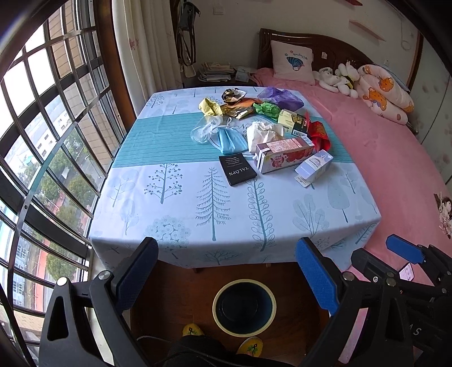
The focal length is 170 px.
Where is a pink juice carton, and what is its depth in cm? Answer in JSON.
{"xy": [282, 155], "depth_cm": 33.6}
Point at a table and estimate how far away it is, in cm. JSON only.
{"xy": [175, 214], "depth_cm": 30.8}
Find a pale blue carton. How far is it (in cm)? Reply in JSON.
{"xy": [313, 166], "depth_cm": 33.0}
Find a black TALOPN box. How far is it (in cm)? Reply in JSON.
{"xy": [237, 170], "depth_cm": 35.9}
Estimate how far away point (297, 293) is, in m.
0.76
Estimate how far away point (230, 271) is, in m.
0.85
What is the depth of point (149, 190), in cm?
34.1
